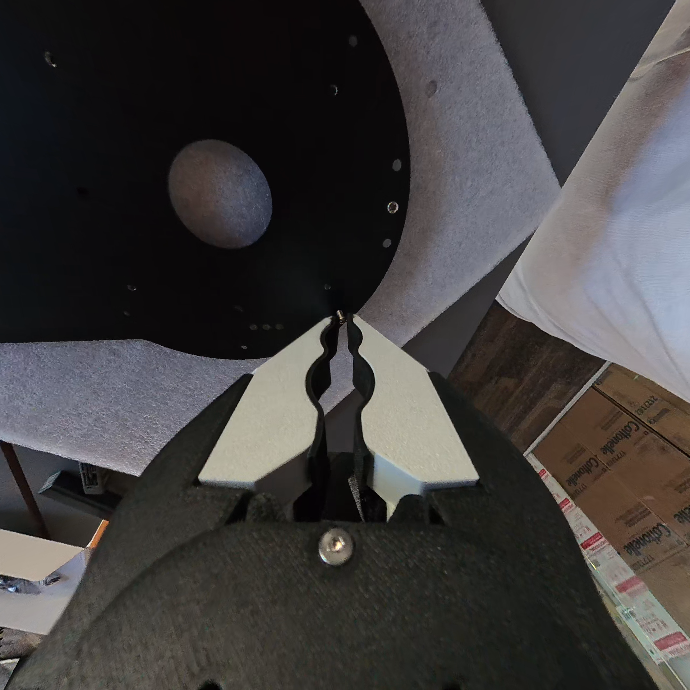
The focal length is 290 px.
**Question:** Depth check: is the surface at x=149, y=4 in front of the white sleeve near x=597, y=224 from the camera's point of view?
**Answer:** yes

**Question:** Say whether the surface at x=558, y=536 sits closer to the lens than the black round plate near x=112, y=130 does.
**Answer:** yes

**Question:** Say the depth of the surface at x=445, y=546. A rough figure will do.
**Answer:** 5 centimetres

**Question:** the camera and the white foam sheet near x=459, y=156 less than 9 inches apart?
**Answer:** yes

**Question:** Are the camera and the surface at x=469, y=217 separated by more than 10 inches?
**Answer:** no

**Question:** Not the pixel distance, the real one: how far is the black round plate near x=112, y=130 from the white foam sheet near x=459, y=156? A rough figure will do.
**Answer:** 14 centimetres

